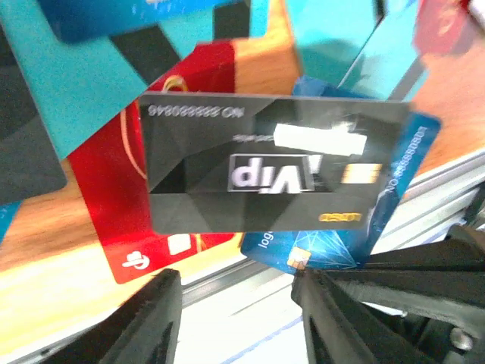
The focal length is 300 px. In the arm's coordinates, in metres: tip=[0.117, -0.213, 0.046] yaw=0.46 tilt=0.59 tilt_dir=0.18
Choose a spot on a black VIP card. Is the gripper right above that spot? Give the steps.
Black VIP card: at (238, 163)
Going straight down, the gripper lands at: (195, 221)
Gap right in the picture ≈ 0.009 m
Gap up in the picture ≈ 0.034 m
Picture right, in the arm's axes = (cos(yaw), sin(yaw)) = (cos(0.46), sin(0.46)) = (0.896, 0.444)
Picture up, in the arm's axes = (-sin(yaw), cos(yaw)) = (-0.444, 0.896)
Move = gap right × picture right + gap up × picture up = 0.009 × (0.896, 0.444) + 0.034 × (-0.444, 0.896) = (-0.007, 0.034) m
Goal = tip + move = (0.117, -0.213) + (-0.007, 0.034) = (0.110, -0.179) m
Length of the move = √((-0.007)² + 0.034²) = 0.035 m
Lined up (within 0.02 m)? 0.035 ≥ 0.02, so no
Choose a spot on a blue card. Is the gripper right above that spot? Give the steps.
Blue card: at (289, 252)
Going straight down, the gripper lands at: (195, 221)
Gap right in the picture ≈ 0.035 m
Gap up in the picture ≈ -0.020 m
Picture right, in the arm's axes = (cos(yaw), sin(yaw)) = (cos(0.46), sin(0.46)) = (0.896, 0.444)
Picture up, in the arm's axes = (-sin(yaw), cos(yaw)) = (-0.444, 0.896)
Move = gap right × picture right + gap up × picture up = 0.035 × (0.896, 0.444) + (-0.020) × (-0.444, 0.896) = (0.040, -0.002) m
Goal = tip + move = (0.117, -0.213) + (0.040, -0.002) = (0.157, -0.215) m
Length of the move = √(0.040² + (-0.002)²) = 0.040 m
Lined up (within 0.02 m)? 0.040 ≥ 0.02, so no
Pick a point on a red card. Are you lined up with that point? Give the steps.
Red card: at (108, 163)
Going straight down, the gripper lands at: (195, 221)
Gap right in the picture ≈ -0.026 m
Gap up in the picture ≈ 0.036 m
Picture right, in the arm's axes = (cos(yaw), sin(yaw)) = (cos(0.46), sin(0.46)) = (0.896, 0.444)
Picture up, in the arm's axes = (-sin(yaw), cos(yaw)) = (-0.444, 0.896)
Move = gap right × picture right + gap up × picture up = -0.026 × (0.896, 0.444) + 0.036 × (-0.444, 0.896) = (-0.039, 0.021) m
Goal = tip + move = (0.117, -0.213) + (-0.039, 0.021) = (0.078, -0.192) m
Length of the move = √((-0.039)² + 0.021²) = 0.044 m
Lined up (within 0.02 m)? 0.044 ≥ 0.02, so no
